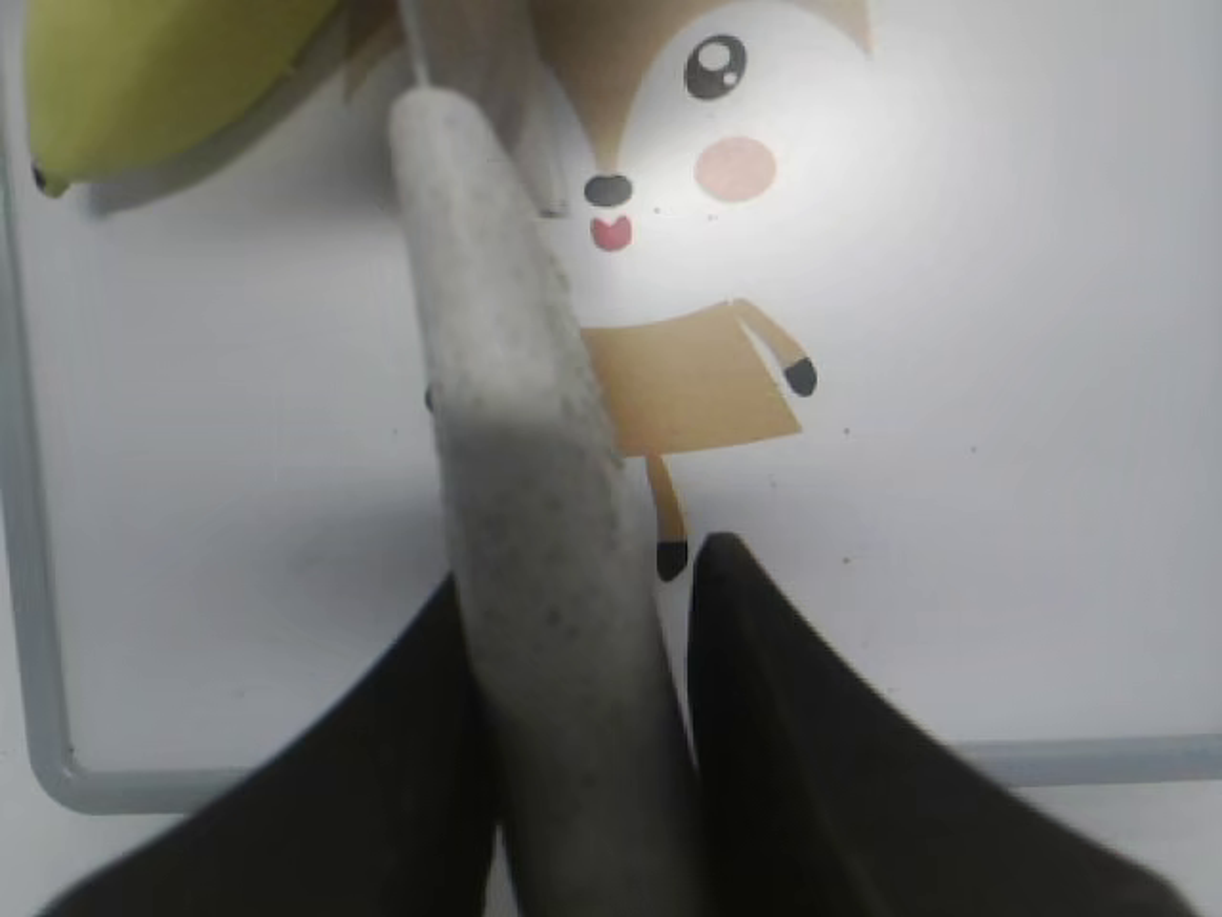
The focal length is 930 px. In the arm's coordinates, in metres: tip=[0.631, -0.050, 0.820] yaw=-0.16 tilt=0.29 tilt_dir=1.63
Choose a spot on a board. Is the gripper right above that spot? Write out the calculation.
Board: pixel (1070, 478)
Where the gripper would land: (605, 619)
Offset right in the picture ~ 0.076 m
Offset up in the picture ~ 0.010 m
Picture right, in the arm's axes = (cos(yaw), sin(yaw)) = (cos(-0.16), sin(-0.16)) = (0.987, -0.159)
Picture up, in the arm's axes = (-sin(yaw), cos(yaw)) = (0.159, 0.987)
Move = offset right * picture right + offset up * picture up = 0.076 * (0.987, -0.159) + 0.010 * (0.159, 0.987) = (0.077, -0.002) m
Target = tip + move = (0.631, -0.050) + (0.077, -0.002) = (0.708, -0.052) m
Distance to move = sqrt(0.077**2 + (-0.002)**2) = 0.077 m
Lined up (within 0.02 m)? 0.077 >= 0.02, so no
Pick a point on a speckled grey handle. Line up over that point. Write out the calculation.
Speckled grey handle: pixel (526, 514)
Where the gripper would land: (605, 619)
Offset right in the picture ~ -0.006 m
Offset up in the picture ~ 0.021 m
Picture right, in the arm's axes = (cos(yaw), sin(yaw)) = (cos(-0.16), sin(-0.16)) = (0.987, -0.159)
Picture up, in the arm's axes = (-sin(yaw), cos(yaw)) = (0.159, 0.987)
Move = offset right * picture right + offset up * picture up = -0.006 * (0.987, -0.159) + 0.021 * (0.159, 0.987) = (-0.003, 0.022) m
Target = tip + move = (0.631, -0.050) + (-0.003, 0.022) = (0.628, -0.028) m
Distance to move = sqrt((-0.003)**2 + 0.022**2) = 0.022 m
Already lined up (within 0.02 m)? 0.022 >= 0.02, so no
